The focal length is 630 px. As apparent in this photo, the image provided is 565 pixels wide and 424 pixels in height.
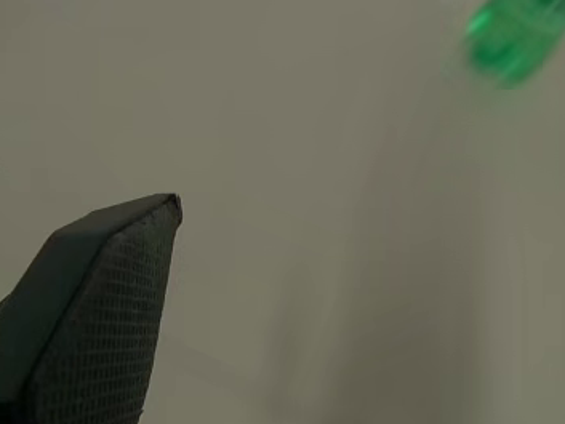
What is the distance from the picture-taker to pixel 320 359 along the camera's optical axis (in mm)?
269

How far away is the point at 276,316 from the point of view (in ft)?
0.904

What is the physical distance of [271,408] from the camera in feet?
0.816

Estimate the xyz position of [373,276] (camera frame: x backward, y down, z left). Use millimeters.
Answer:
(-305, 31, -44)

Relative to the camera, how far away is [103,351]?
0.251 feet

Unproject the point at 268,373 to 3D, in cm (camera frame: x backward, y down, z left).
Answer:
(-25.7, 6.4, 0.5)

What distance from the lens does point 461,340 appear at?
0.966 feet

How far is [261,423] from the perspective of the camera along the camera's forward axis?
244 millimetres

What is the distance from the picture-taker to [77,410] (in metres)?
0.070

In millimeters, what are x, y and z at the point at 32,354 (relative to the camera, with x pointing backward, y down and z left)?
(-63, 13, 24)

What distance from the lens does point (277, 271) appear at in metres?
0.291

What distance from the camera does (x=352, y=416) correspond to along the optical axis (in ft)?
0.846
